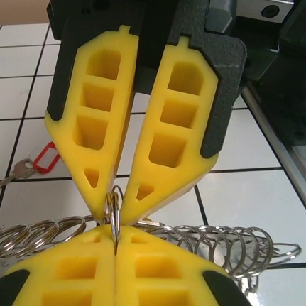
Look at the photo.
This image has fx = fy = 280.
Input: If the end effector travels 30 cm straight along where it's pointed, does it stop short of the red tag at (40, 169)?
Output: No.
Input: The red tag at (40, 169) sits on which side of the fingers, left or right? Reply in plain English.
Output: Measured against the claw, the red tag at (40, 169) lies left.
